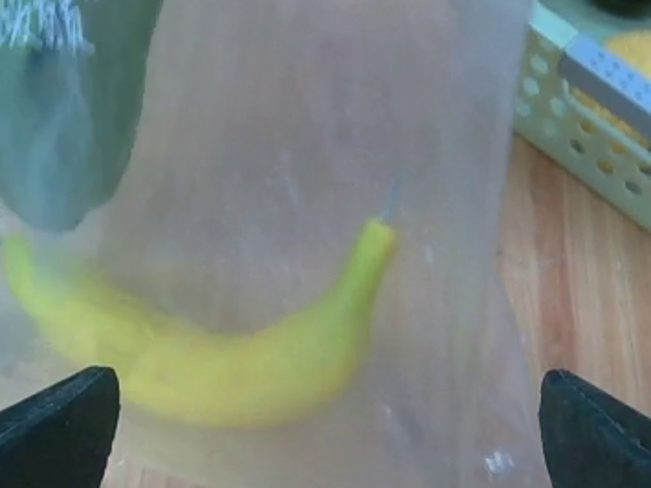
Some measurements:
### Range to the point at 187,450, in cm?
About 27.0 centimetres

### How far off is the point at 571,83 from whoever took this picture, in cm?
About 26.2 centimetres

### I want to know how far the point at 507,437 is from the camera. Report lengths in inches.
About 10.9 inches

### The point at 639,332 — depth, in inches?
About 11.5 inches

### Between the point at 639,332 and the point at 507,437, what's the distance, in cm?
About 7.4 centimetres

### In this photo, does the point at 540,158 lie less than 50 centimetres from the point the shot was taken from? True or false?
True

